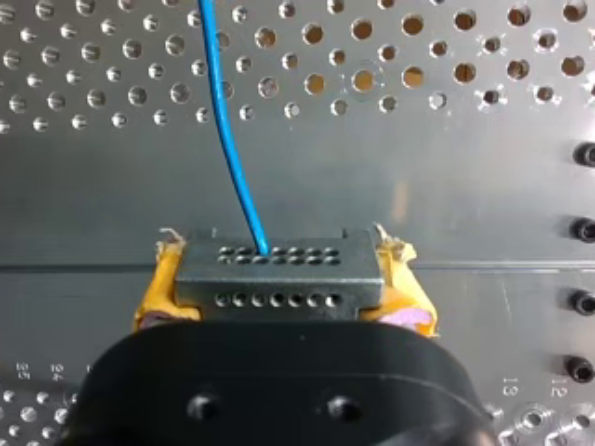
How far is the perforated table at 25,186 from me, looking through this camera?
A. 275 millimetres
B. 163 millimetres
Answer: A
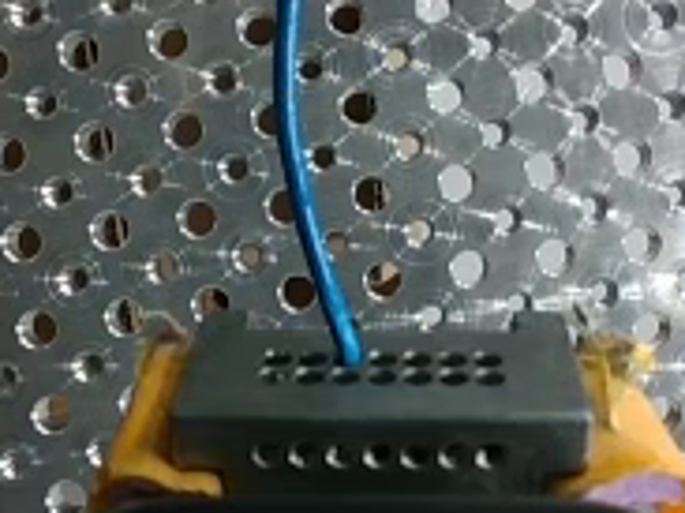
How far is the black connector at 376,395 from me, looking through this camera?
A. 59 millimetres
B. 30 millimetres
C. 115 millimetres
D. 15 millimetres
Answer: C
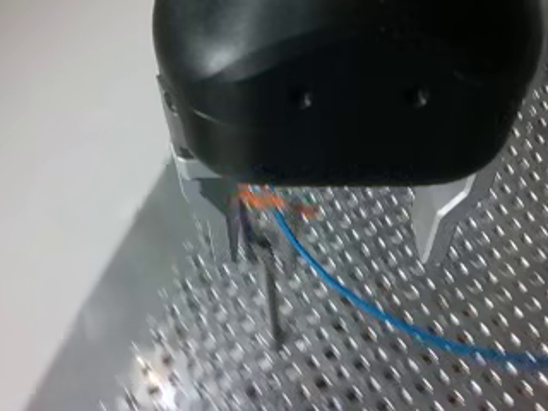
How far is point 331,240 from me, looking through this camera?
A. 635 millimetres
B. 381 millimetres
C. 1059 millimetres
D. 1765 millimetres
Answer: B
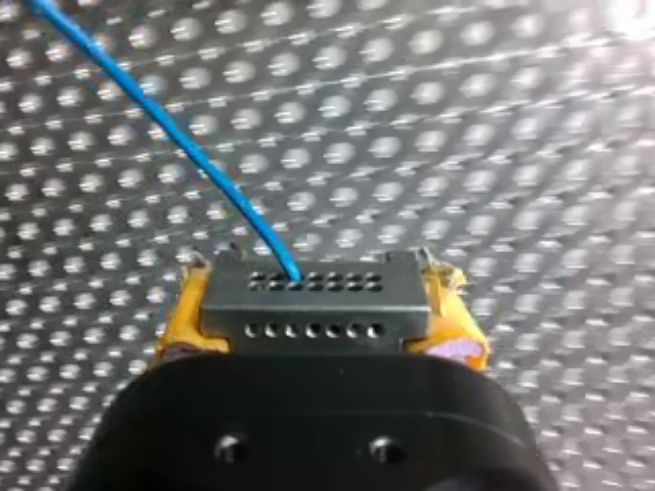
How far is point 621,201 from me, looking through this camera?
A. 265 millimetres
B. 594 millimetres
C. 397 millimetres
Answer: A
